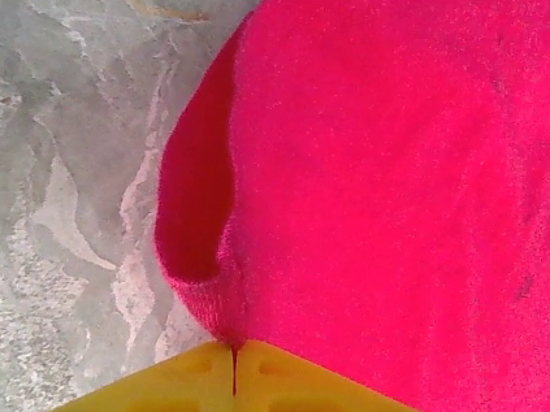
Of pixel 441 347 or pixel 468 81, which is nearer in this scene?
pixel 468 81

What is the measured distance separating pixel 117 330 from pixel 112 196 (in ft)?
0.143

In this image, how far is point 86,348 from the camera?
0.495ft

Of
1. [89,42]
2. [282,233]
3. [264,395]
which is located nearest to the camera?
[264,395]

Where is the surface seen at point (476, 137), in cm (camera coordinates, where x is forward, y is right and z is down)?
(21.3, 8.1, -2.8)

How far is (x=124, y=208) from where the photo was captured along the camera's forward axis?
0.467 feet

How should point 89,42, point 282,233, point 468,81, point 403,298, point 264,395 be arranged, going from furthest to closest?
1. point 403,298
2. point 468,81
3. point 282,233
4. point 89,42
5. point 264,395

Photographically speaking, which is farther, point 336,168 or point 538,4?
point 538,4

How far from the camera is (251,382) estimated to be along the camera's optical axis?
0.244ft

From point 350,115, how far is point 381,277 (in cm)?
7.2

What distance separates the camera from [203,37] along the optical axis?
0.138 m

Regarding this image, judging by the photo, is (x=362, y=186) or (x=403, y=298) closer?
(x=362, y=186)

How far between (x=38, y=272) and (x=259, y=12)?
9.6cm

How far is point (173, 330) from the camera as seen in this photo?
166mm

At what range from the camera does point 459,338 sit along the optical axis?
25.6cm

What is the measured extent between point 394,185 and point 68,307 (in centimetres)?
12.6

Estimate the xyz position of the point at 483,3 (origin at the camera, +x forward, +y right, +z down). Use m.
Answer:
(0.191, 0.077, -0.075)

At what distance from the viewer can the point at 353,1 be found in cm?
16.4

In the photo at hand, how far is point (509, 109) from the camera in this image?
0.217m

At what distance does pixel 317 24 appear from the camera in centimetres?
16.1

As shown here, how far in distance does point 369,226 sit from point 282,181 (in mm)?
48

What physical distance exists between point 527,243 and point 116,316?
202mm

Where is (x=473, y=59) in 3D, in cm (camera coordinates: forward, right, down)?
(19.8, 7.5, -5.6)
